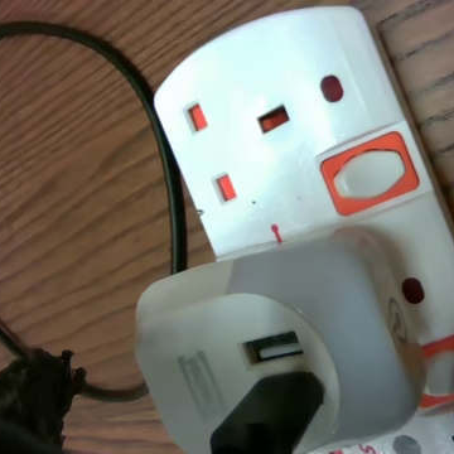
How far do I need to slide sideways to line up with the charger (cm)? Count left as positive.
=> -1.8
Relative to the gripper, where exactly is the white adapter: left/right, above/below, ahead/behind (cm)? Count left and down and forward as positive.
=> (+0.4, -1.9, -0.3)
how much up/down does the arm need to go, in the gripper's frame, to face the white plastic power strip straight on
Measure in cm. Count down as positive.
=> -4.6
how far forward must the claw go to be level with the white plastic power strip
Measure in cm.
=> 3.6
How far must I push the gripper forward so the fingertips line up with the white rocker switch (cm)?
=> 2.7
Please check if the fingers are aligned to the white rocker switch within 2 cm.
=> no
